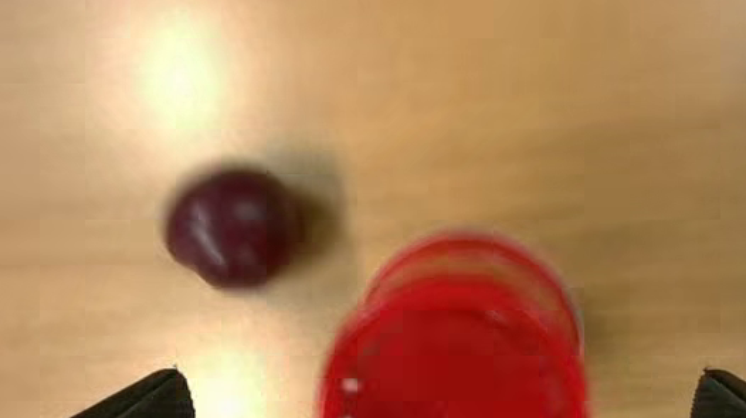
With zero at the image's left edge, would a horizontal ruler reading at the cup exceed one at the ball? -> yes
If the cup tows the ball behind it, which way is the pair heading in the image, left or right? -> right
